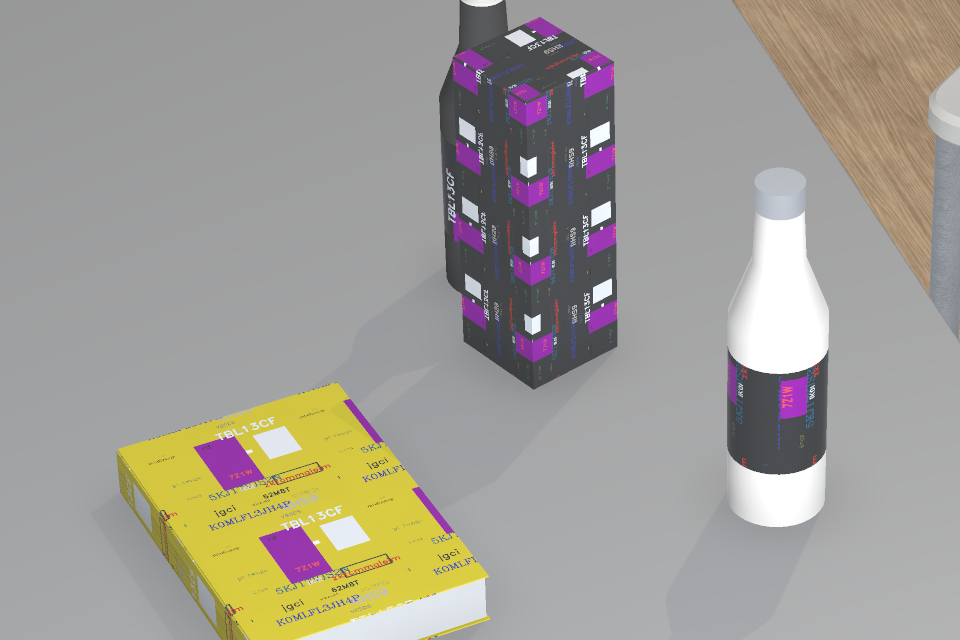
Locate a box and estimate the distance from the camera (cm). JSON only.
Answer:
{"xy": [536, 201], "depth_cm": 261.9}

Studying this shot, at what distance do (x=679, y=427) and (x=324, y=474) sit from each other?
0.772 feet

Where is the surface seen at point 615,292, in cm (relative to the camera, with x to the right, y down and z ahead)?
(8.6, -1.7, 270.7)

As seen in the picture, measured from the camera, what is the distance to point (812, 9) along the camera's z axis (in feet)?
15.372

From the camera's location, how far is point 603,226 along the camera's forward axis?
2.671 metres

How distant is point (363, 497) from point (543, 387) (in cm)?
19.0

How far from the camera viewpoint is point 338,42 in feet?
9.991

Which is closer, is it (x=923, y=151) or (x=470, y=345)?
(x=470, y=345)

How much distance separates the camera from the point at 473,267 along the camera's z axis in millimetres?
2697

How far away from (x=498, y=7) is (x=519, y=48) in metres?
0.062

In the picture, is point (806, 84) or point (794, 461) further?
point (806, 84)

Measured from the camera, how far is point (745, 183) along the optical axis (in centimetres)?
288.3

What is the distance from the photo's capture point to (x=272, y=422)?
262.4 cm

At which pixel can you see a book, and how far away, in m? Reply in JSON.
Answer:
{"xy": [301, 526], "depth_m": 2.539}

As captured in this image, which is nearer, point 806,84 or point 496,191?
point 496,191

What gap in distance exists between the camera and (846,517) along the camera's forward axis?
8.477 ft

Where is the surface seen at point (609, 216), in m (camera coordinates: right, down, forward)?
(0.081, -0.065, 2.670)

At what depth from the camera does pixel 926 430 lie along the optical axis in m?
2.652

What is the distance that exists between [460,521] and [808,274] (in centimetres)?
27.0
